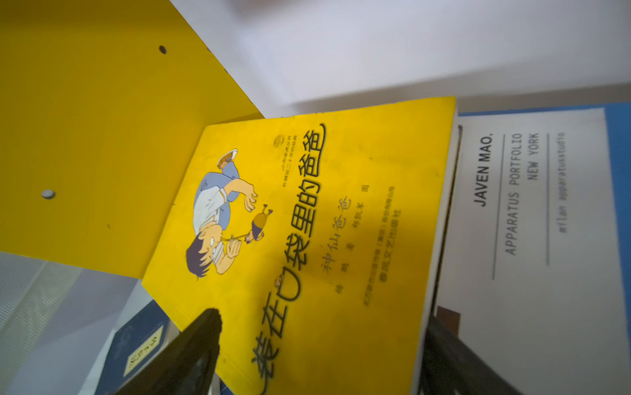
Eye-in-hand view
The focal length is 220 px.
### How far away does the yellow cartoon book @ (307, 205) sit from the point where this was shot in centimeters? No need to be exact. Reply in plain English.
From where the picture was taken, the yellow cartoon book @ (307, 205) is about 12 centimetres away.

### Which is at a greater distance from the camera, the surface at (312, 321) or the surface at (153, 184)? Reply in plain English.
Seen from the camera, of the surface at (312, 321) and the surface at (153, 184) the further one is the surface at (153, 184).

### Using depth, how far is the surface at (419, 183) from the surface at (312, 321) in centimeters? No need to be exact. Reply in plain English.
A string stretched from the surface at (419, 183) to the surface at (312, 321) would measure 7 centimetres.

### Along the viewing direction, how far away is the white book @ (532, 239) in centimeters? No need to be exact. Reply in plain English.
Looking through the camera, the white book @ (532, 239) is about 10 centimetres away.

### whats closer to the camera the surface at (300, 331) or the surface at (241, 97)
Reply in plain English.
From the camera's viewpoint, the closer of the surface at (300, 331) and the surface at (241, 97) is the surface at (300, 331).

